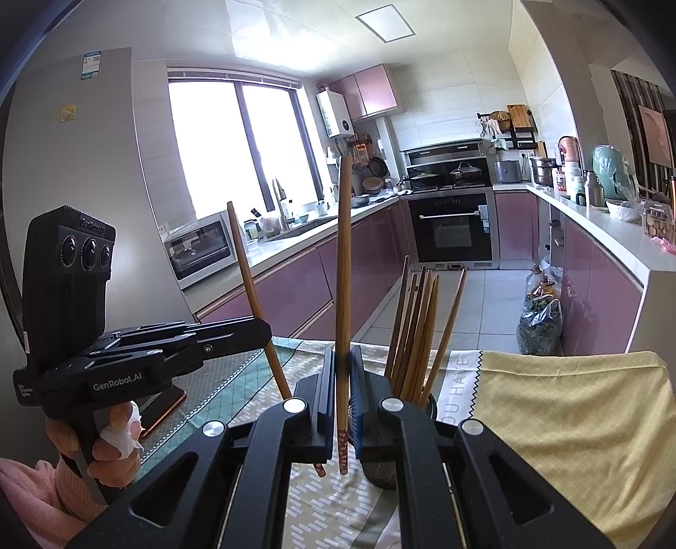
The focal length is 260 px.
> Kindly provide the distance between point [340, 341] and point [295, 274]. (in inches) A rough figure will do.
Approx. 44 in.
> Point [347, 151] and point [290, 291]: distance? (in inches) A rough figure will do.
Approx. 82 in.
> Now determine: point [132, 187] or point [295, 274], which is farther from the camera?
Point [295, 274].
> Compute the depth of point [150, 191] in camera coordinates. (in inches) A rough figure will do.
Approx. 40 in.
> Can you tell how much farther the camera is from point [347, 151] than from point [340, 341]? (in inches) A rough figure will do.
Approx. 95 in.
